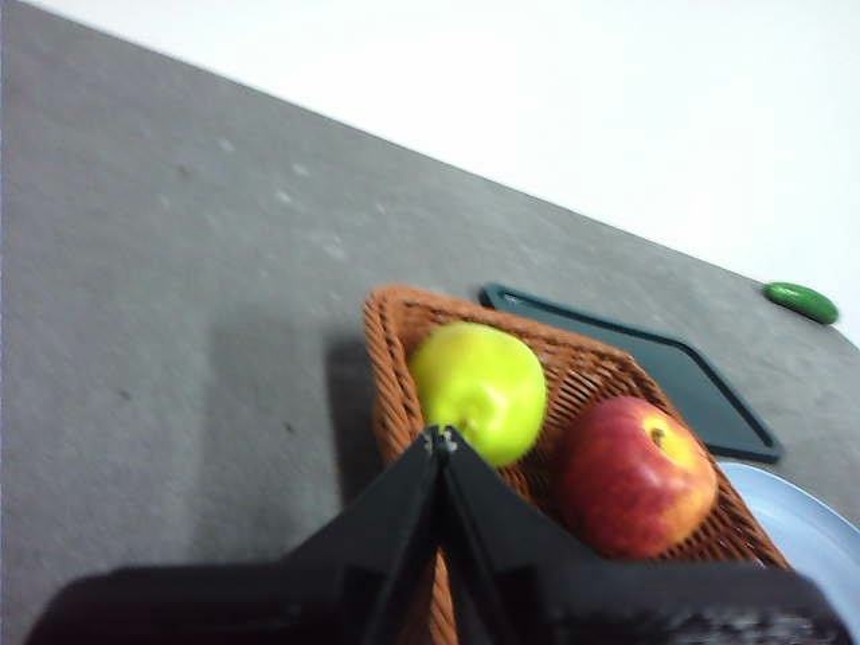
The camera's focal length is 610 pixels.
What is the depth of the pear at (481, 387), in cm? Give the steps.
True span ≈ 7.0 cm
Edge pixels: (418, 347), (542, 425)
Span in pixels = sqrt((542 - 418)^2 + (425 - 347)^2) = 146 px
Distance from the camera = focal length * true span / span in pixels = 610 * 7.0 / 146 = 29.2 cm
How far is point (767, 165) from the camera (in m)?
0.928
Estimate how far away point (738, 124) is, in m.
0.874
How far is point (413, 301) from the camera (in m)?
0.325
